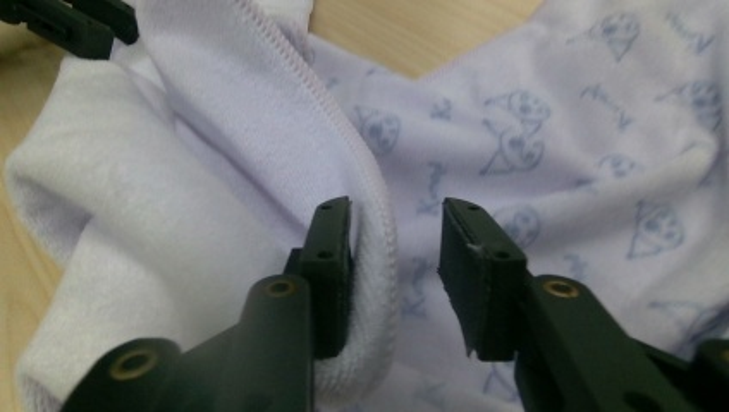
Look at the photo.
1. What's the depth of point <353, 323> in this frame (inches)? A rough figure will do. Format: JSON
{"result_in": 3}
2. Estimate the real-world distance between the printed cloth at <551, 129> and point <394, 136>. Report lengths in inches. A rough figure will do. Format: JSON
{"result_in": 3}
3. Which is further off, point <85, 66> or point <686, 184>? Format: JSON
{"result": "point <85, 66>"}
